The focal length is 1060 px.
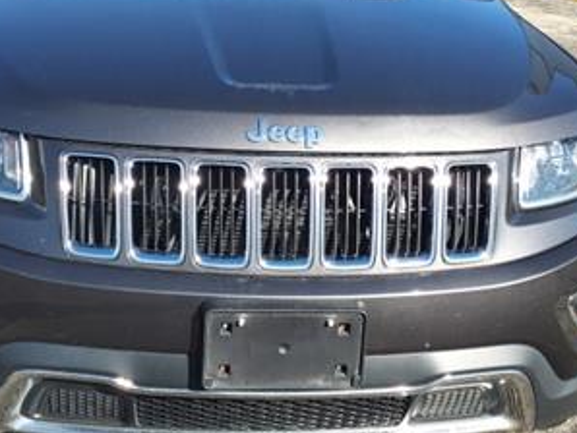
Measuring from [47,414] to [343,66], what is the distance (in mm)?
1099

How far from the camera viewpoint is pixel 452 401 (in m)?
2.58

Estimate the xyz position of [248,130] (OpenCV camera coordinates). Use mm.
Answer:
(-89, -193, 2371)

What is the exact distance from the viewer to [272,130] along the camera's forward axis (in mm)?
2381

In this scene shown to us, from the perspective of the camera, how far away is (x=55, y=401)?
8.04ft

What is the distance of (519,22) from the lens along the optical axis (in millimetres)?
3332

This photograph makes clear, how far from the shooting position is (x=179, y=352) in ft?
7.71

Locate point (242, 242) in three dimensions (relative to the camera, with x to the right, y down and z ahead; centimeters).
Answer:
(-10, 6, 238)

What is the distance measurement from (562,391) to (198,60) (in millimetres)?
1202

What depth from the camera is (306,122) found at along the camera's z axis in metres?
2.40

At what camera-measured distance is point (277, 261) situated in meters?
2.39

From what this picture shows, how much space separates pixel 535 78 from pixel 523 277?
23.3 inches

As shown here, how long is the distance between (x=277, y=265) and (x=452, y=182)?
1.50 ft

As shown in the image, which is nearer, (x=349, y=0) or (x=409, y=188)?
(x=409, y=188)

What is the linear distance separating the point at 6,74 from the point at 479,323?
1247 mm

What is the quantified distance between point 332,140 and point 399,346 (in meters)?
0.49

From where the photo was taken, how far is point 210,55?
8.55 ft

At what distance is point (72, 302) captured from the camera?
7.58ft

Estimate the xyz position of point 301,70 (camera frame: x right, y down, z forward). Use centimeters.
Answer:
(3, -36, 258)

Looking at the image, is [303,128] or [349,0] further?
[349,0]
